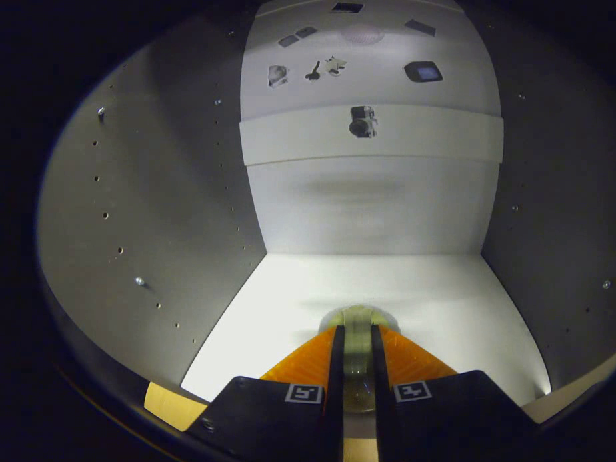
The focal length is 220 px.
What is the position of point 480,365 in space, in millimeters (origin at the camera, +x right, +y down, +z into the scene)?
(143, 139, 111)

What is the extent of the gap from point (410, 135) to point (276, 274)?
26.6cm

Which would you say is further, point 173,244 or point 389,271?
point 389,271

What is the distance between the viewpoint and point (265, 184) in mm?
290

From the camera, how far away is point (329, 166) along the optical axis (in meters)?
0.253

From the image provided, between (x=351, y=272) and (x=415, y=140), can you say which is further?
(x=351, y=272)

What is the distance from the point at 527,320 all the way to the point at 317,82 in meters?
0.396

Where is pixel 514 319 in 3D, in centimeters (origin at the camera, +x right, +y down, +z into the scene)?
(21.4, 11.1, 13.6)

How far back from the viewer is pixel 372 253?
11.90 inches

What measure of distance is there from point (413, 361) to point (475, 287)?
0.192 meters

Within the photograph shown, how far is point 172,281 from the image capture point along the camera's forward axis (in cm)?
17.6

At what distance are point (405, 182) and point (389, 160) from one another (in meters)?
0.036

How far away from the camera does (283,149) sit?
0.257 metres

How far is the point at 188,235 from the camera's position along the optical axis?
0.202 meters

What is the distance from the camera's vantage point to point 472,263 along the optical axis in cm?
23.8

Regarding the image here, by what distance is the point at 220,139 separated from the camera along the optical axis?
0.231 meters

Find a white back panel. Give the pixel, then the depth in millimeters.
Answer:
(372, 209), 267 millimeters

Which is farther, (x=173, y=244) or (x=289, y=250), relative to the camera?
(x=289, y=250)
